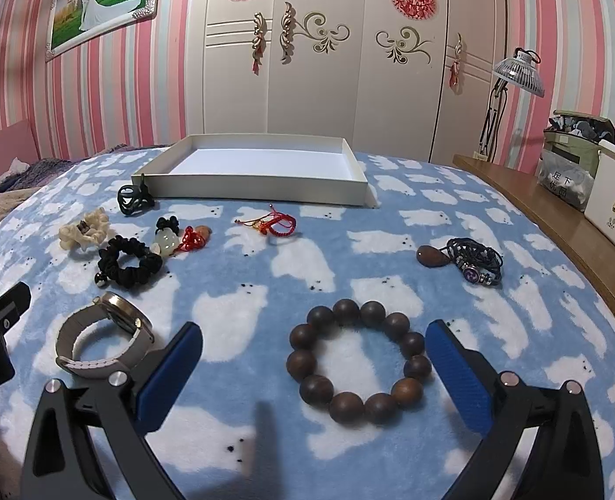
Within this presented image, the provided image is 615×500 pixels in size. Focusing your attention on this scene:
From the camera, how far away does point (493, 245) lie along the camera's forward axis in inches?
11.33

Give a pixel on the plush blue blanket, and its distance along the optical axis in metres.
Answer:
(268,271), 0.233 metres

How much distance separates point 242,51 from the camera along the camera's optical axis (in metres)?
0.932

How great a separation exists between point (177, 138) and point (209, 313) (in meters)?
1.959

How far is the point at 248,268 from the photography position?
232 mm

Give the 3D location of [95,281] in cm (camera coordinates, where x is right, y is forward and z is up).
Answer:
(-19.4, 18.8, -3.0)

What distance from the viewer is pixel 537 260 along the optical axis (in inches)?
10.52

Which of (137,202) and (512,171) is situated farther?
(512,171)

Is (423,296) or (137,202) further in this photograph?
(137,202)

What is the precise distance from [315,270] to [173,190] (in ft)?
0.762

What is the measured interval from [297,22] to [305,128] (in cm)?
51.4

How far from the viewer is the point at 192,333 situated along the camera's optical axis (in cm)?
9.8

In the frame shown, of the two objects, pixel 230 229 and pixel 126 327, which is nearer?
pixel 126 327

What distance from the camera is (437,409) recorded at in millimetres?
132

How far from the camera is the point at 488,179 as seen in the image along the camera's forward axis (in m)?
0.557

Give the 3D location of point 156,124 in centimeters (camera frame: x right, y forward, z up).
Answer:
(-113.1, 162.4, 92.8)

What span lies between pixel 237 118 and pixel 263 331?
1190 millimetres

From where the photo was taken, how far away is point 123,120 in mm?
1573
